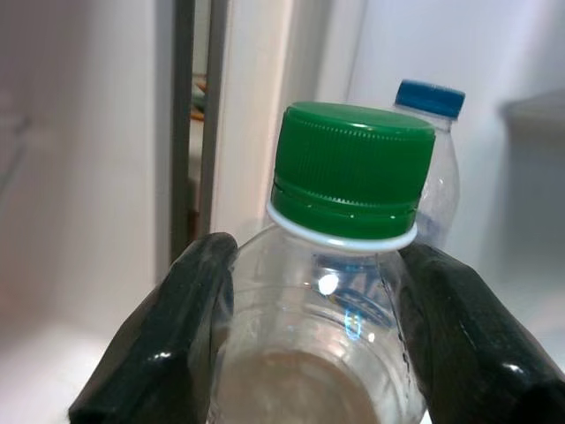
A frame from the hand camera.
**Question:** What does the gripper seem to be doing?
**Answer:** It seems to be grasping a clear plastic bottle.

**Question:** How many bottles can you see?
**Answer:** Two bottles

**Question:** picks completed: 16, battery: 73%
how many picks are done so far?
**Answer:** 16 picks have been completed.

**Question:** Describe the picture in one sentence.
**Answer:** A clear plastic bottle with a green cap sits between two dark gripper fingers, with a blue-capped bottle behind it and pale surfaces around.

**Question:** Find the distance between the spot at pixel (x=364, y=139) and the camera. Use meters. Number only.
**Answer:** 0.062

